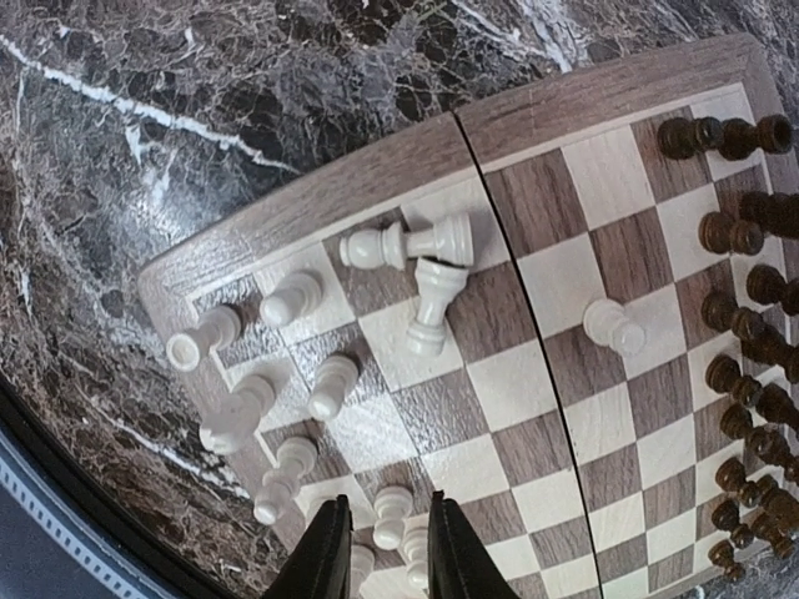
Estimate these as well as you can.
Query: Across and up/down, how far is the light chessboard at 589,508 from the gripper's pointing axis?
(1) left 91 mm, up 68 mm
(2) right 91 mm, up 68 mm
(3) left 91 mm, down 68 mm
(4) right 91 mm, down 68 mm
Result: (4) right 91 mm, down 68 mm
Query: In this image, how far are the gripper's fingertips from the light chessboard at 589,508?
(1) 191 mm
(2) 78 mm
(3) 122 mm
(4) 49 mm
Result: (3) 122 mm
